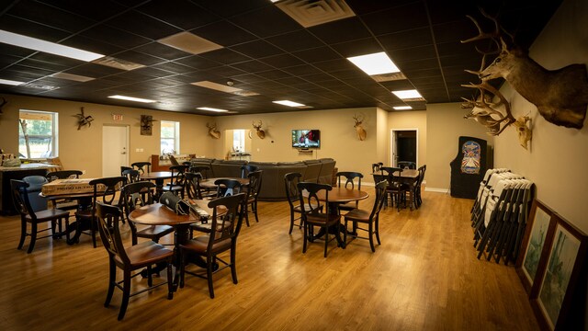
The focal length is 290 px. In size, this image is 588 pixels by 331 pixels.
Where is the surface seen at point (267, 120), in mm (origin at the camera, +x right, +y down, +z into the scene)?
(-1096, -1865, 12078)

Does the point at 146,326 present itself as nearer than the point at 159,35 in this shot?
Yes

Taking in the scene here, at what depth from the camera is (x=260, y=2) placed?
2.68 meters

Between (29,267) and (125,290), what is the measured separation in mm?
1878

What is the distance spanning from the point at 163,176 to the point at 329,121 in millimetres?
6534

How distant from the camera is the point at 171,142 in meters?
11.9

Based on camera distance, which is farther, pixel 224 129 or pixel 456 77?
pixel 224 129

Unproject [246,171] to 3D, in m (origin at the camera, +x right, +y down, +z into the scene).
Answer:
(-1.09, 0.14, 6.66)

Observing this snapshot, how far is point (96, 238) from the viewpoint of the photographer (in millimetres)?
4160

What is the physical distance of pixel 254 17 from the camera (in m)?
3.00

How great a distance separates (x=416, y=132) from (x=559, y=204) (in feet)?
28.6

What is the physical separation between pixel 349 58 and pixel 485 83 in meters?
1.89

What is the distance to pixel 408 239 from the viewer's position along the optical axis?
14.3 feet

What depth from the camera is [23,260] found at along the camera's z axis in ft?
11.2

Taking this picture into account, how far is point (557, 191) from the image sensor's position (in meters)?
2.65

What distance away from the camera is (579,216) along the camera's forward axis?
2197 mm

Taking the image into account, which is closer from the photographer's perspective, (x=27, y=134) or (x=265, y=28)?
(x=265, y=28)

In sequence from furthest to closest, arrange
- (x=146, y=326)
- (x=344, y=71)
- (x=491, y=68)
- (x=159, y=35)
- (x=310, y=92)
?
(x=310, y=92) → (x=344, y=71) → (x=159, y=35) → (x=491, y=68) → (x=146, y=326)

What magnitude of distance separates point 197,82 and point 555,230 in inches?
241

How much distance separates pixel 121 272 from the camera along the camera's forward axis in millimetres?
3148

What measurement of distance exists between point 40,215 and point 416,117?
1082cm

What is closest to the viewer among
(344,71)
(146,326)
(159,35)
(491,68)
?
(146,326)

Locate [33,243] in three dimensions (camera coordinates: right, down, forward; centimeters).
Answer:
(-332, 99, 368)
